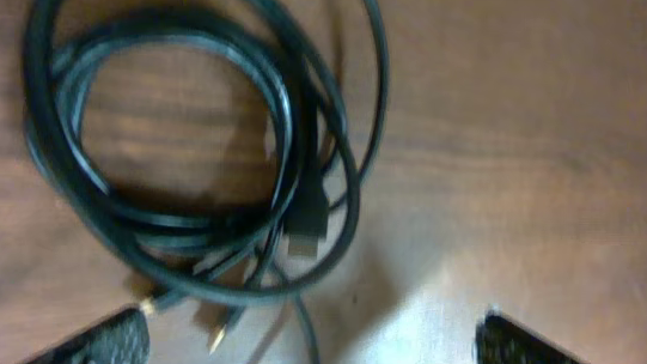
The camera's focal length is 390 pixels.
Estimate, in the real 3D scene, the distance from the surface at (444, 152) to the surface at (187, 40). approx. 17 centimeters
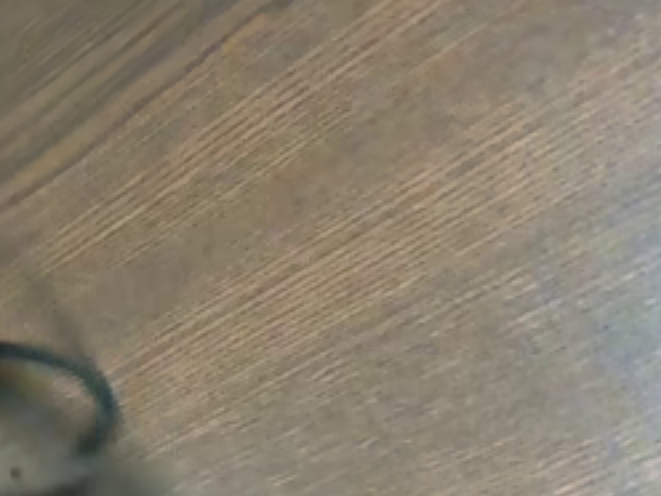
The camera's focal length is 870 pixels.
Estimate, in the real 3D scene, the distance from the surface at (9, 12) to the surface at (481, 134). approx. 16 centimeters
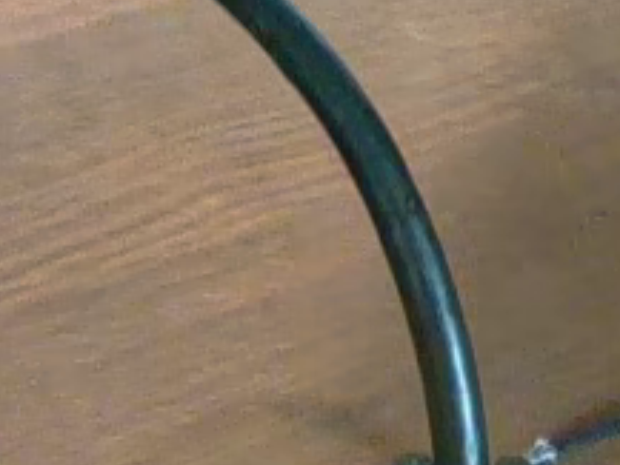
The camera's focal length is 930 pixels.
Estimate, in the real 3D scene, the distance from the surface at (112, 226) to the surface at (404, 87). approx. 12 centimeters
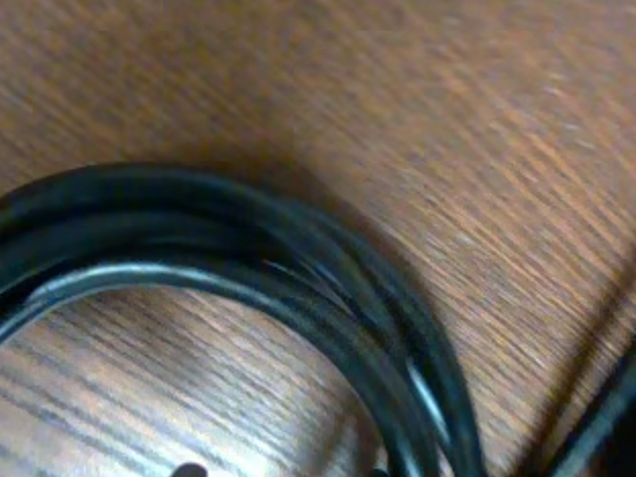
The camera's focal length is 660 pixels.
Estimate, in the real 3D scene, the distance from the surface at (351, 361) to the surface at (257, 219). approx. 3 centimeters
